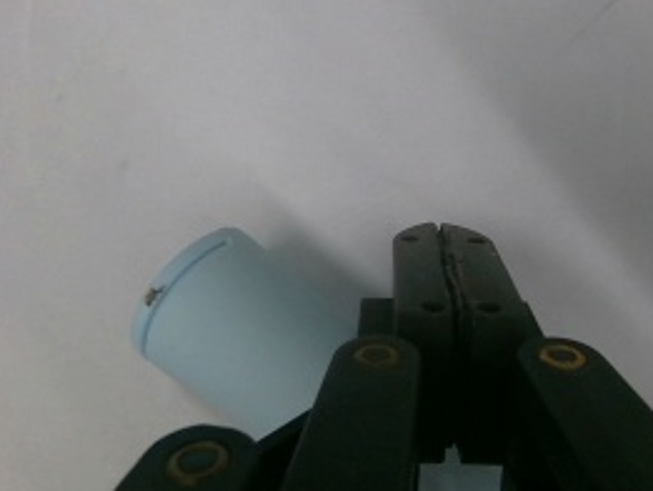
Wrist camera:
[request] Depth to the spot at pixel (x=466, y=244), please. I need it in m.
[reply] 0.107 metres
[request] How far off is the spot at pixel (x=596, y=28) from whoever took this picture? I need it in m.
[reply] 0.112 metres
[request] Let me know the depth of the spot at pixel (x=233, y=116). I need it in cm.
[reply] 12.9 centimetres
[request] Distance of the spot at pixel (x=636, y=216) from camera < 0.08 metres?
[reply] nope
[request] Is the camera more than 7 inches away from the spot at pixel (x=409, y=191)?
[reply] nope
